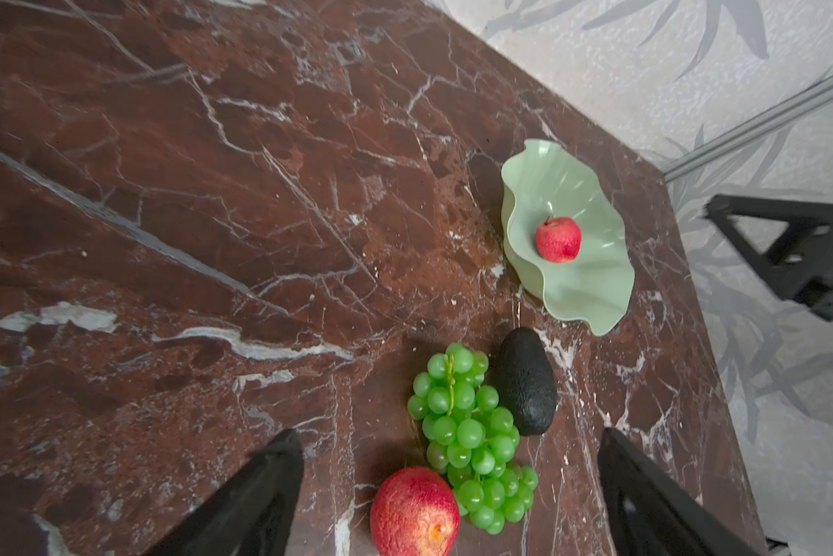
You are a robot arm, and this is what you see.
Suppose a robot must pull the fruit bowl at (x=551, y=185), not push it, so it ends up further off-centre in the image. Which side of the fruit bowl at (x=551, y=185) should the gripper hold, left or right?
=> right
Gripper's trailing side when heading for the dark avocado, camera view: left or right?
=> left
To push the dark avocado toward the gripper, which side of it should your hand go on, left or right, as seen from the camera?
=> right
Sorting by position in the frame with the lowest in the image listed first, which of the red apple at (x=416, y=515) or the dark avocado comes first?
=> the red apple
